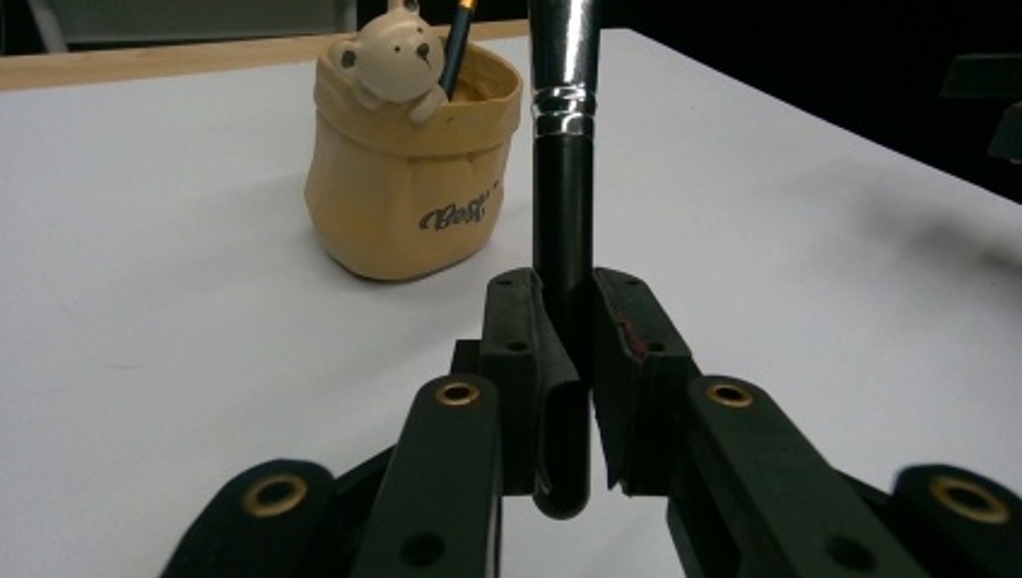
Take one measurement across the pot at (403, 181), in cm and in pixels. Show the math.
Actual span ≈ 7.2 cm
Edge pixels: (317, 133), (506, 152)
Span in pixels = √((506 − 317)² + (152 − 133)²) = 190 px
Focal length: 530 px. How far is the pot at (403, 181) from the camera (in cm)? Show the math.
Distance = focal length × actual span / span in pixels = 530 × 7.2 / 190 = 20.1 cm
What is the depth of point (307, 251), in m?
0.22
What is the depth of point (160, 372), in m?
0.17
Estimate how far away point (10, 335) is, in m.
0.17
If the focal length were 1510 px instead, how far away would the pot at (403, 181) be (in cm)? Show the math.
Distance = focal length × actual span / span in pixels = 1510 × 7.2 / 190 = 57.2 cm
